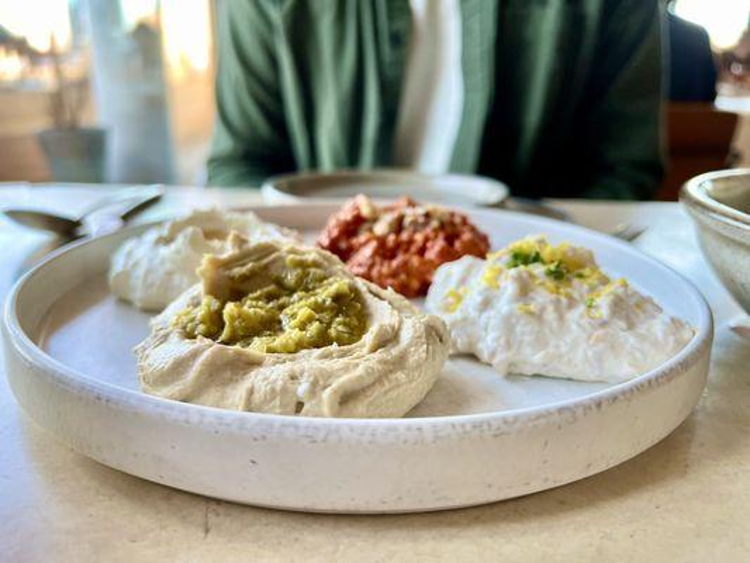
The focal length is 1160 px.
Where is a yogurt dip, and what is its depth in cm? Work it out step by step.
Location: (553, 314)
Opposite edges: (429, 289), (685, 342)
Size in the image = √((685 − 429)² + (342 − 289)²) = 261 px
Physical size ≈ 9.5 cm
Depth = focal length × physical size ÷ size in the image = 1160 × 9.5 ÷ 261 = 42.2 cm
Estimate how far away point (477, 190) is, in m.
0.630
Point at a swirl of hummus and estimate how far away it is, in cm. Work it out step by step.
Location: (313, 365)
Opposite edges: (152, 331), (448, 351)
Size in the image = √((448 − 152)² + (351 − 331)²) = 297 px
Physical size ≈ 9.8 cm
Depth = focal length × physical size ÷ size in the image = 1160 × 9.8 ÷ 297 = 38.3 cm
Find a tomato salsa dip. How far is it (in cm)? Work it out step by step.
Location: (400, 241)
Opposite edges: (318, 238), (488, 247)
Size in the image = √((488 − 318)² + (247 − 238)²) = 170 px
Physical size ≈ 7.3 cm
Depth = focal length × physical size ÷ size in the image = 1160 × 7.3 ÷ 170 = 49.8 cm
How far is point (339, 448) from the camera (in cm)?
34.3
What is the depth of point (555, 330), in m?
0.415
